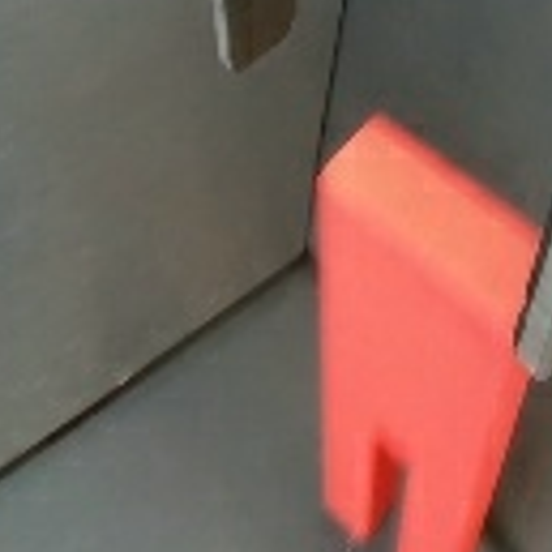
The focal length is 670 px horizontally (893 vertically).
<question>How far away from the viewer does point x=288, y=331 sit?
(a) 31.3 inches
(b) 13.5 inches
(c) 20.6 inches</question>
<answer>(b)</answer>
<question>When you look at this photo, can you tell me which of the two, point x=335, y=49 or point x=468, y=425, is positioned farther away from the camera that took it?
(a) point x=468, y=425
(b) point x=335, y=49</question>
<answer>(b)</answer>
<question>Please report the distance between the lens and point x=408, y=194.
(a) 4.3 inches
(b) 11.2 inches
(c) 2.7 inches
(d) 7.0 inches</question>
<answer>(d)</answer>
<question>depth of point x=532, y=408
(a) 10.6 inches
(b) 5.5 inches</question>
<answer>(a)</answer>
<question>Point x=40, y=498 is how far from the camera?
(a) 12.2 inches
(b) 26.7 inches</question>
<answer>(a)</answer>
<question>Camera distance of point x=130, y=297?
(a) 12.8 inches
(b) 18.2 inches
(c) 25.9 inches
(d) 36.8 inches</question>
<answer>(a)</answer>
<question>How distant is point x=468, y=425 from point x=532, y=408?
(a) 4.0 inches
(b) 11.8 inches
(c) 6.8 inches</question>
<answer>(a)</answer>
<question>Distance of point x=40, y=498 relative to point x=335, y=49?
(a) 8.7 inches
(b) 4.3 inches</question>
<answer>(a)</answer>
